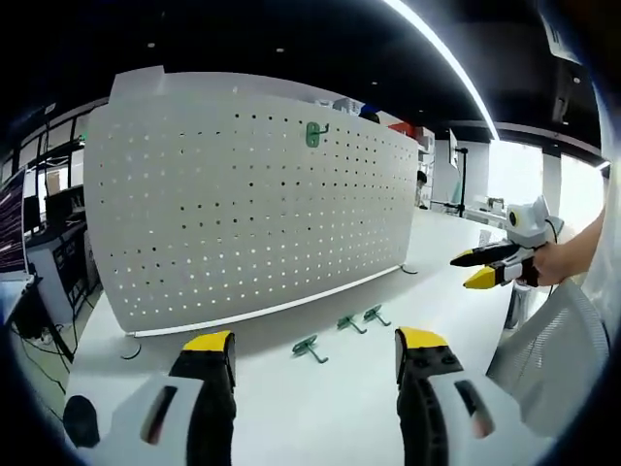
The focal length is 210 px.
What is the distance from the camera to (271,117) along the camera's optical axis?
0.881 feet

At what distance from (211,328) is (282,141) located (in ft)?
1.094

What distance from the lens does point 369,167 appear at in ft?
1.312

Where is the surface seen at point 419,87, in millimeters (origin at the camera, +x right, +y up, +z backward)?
(1827, 2565, -2468)

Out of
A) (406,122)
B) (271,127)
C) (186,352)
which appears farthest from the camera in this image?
(406,122)

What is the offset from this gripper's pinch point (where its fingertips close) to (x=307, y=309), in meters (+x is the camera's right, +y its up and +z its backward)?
(-0.009, -0.088, -0.257)

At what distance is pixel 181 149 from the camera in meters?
0.215

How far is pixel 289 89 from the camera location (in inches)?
96.04

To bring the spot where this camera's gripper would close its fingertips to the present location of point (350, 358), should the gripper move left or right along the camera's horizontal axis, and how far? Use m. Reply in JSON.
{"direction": "right", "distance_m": 0.058}

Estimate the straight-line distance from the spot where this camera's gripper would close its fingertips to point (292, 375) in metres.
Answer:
0.173

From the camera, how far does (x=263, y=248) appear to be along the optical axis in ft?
1.064

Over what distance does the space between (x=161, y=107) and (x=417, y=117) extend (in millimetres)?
4963

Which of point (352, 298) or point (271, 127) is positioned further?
point (352, 298)

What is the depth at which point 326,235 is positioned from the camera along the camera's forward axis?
0.387m

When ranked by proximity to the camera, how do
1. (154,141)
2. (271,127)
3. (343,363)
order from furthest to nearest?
(271,127) > (343,363) > (154,141)

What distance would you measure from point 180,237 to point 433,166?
5.356 meters

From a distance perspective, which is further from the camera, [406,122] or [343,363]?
[406,122]

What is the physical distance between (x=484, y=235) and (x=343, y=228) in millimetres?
886

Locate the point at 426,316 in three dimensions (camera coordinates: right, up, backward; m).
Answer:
(0.229, -0.159, -0.349)

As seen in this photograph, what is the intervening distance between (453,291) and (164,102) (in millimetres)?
696

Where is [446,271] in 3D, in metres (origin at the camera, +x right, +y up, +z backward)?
(0.418, -0.106, -0.539)

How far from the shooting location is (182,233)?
24.8 centimetres

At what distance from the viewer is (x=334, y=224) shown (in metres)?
0.390

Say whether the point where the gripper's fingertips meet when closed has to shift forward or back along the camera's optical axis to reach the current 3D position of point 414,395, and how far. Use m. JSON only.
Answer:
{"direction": "back", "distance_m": 0.070}

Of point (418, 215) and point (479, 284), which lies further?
point (418, 215)

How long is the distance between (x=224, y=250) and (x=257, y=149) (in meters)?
0.158

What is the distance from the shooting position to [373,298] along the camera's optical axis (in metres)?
0.419
